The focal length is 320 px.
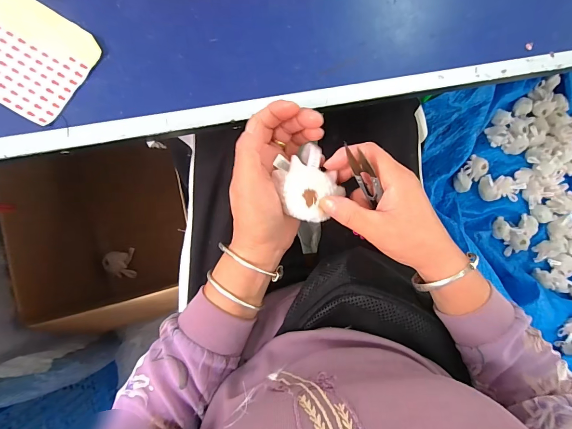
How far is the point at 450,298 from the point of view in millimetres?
295

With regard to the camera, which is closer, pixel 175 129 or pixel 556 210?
pixel 175 129

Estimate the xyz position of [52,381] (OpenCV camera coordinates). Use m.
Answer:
(-0.322, 0.232, 0.477)

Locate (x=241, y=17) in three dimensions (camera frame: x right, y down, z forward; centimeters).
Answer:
(-4.5, -20.5, 34.0)

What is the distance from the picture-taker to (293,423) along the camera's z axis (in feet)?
0.71

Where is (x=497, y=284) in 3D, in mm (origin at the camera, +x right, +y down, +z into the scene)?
(513, 169, 739)

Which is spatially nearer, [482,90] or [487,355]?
[487,355]

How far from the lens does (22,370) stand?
51.7 centimetres

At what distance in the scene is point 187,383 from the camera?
0.980 ft

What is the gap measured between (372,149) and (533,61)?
0.26 metres

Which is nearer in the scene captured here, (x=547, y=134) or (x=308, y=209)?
(x=308, y=209)

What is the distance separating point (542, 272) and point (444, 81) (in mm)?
789

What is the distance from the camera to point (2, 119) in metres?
0.32

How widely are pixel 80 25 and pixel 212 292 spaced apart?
285mm

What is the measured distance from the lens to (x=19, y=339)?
55.4cm

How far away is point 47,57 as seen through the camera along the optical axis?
12.87 inches

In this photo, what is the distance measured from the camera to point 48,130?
0.32 m

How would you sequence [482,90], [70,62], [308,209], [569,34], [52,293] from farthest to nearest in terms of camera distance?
[482,90] > [52,293] > [569,34] > [70,62] > [308,209]

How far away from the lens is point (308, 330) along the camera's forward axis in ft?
1.09

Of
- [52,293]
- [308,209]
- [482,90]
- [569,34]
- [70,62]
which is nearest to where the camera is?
[308,209]

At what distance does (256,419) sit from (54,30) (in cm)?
38.6

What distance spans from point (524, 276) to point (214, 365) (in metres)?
0.82

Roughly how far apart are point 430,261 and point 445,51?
0.803 ft
